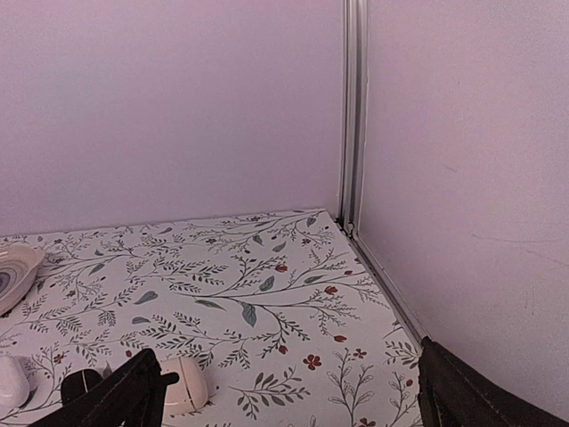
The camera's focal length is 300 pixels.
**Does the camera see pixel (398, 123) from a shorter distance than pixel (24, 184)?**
Yes

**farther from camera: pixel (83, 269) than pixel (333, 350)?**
Yes

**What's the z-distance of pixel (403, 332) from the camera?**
10.9 inches

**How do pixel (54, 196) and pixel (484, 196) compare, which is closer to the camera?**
Pixel (484, 196)

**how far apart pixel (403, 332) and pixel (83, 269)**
17.0 inches

